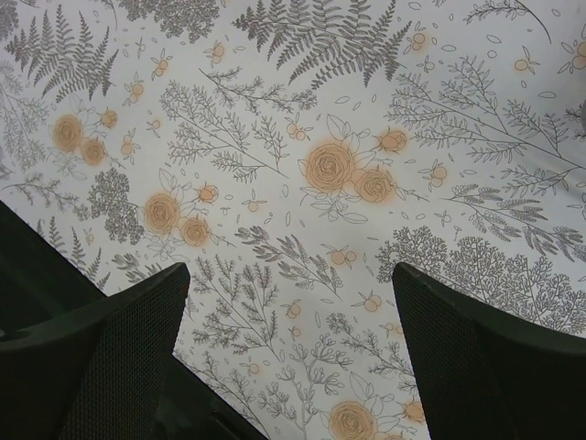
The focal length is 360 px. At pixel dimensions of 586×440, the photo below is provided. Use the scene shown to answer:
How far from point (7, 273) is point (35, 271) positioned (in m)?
0.04

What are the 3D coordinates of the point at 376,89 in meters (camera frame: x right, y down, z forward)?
(0.069, -0.111, 0.296)

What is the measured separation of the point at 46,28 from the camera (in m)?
0.39

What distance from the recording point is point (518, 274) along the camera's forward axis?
27.0cm

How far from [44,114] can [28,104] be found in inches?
1.01

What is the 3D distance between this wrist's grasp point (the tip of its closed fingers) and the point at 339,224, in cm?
16.3

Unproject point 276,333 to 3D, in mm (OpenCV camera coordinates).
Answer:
(-15, 98, 323)

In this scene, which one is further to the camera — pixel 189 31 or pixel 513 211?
pixel 189 31

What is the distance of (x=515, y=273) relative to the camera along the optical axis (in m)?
0.27

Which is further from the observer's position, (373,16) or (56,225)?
(56,225)

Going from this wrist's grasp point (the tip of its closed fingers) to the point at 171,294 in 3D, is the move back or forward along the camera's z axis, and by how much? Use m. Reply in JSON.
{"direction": "back", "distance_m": 0.021}

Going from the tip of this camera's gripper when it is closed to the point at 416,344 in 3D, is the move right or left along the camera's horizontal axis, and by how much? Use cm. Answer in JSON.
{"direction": "right", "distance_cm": 4.3}

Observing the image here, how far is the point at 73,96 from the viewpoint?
382 mm

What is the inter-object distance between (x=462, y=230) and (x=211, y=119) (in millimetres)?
241

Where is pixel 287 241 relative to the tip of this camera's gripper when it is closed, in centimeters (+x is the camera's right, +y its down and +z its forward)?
(-0.4, -0.4, 17.0)

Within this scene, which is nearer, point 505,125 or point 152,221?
point 505,125

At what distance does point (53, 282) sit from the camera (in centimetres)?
39.3

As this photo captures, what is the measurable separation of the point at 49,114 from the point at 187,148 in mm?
179

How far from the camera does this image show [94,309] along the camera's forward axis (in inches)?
3.72

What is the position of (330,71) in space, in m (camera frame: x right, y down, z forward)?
(0.032, -0.131, 0.307)

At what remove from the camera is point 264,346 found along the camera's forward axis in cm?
32.7

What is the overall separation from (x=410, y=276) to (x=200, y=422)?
0.31 meters

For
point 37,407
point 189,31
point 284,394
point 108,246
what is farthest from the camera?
point 108,246

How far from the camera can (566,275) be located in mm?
261

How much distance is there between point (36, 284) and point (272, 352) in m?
0.28

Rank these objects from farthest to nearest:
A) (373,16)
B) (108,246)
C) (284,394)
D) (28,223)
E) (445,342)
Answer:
(28,223), (108,246), (284,394), (373,16), (445,342)

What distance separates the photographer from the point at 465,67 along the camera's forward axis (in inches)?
10.92
